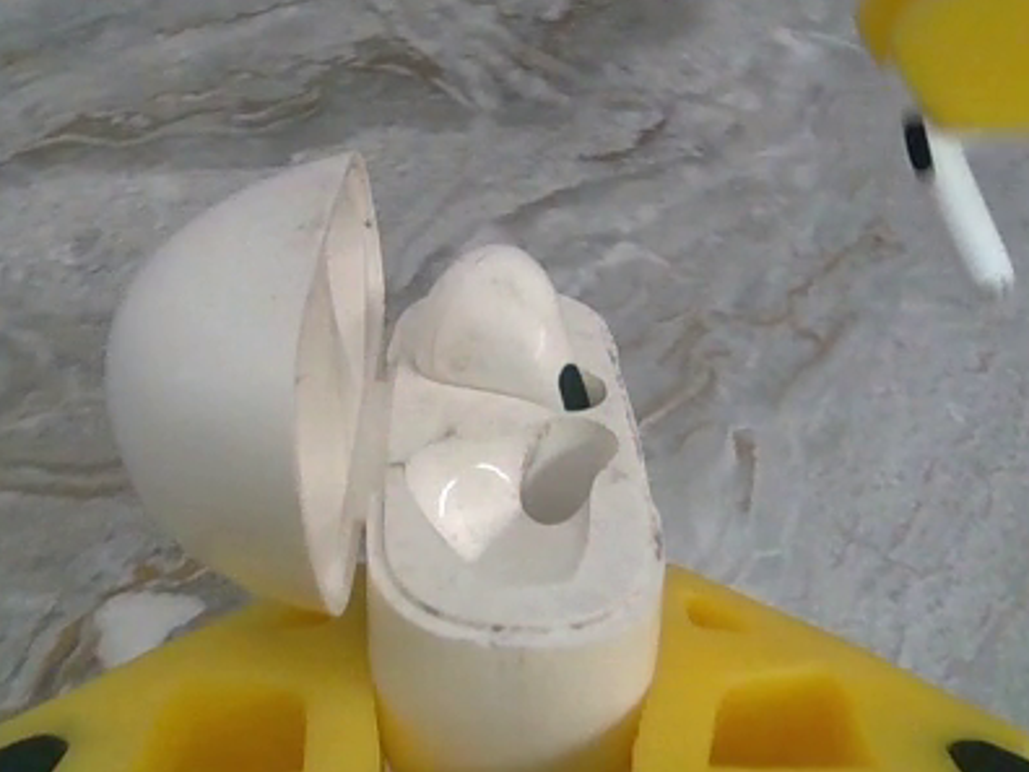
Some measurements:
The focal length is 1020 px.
depth to the open-lidded charging case at (471, 448): 74 millimeters
the open-lidded charging case at (471, 448) grip opening: 45 millimeters
